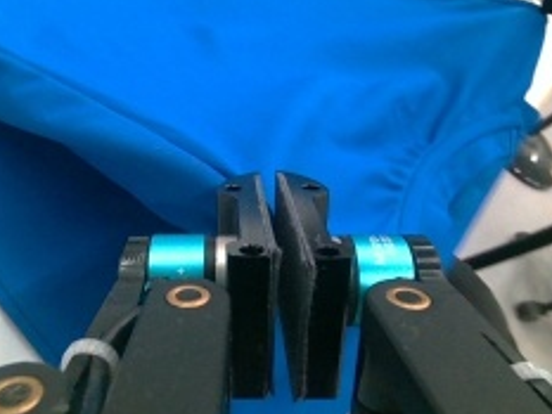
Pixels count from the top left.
Would the surface at 8,268 be farther from the viewpoint than the cloth at pixel 195,36? -> No
Judge whether the surface at 107,273 lies more than 4.4 in away from the camera. -> Yes
What's nearer the camera in this picture, the surface at 150,341 or the surface at 306,287? -> The surface at 150,341
